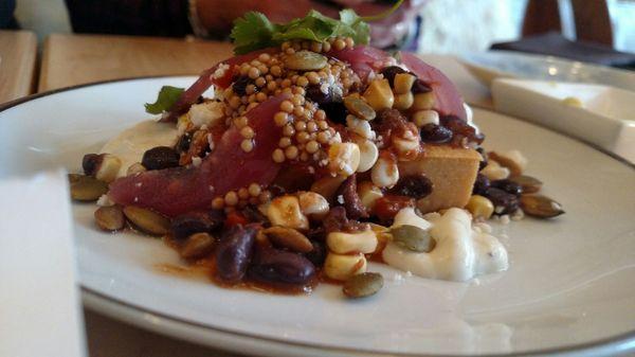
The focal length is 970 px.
**Question:** Tell me how wide the black bean near (280, 267) is. Use cm.
**Answer:** 0.7 cm

**Question:** So how long's the black bean near (280, 267) in cm?
**Answer:** 1.4 cm

**Question:** How long is the corn kernel near (351, 242) in cm?
**Answer:** 1.2 cm

**Question:** Compute the real length of the pumpkin seed near (289, 238). Use cm.
**Answer:** 1.2 cm

**Question:** The stack of food length in cm?
**Answer:** 11.9 cm

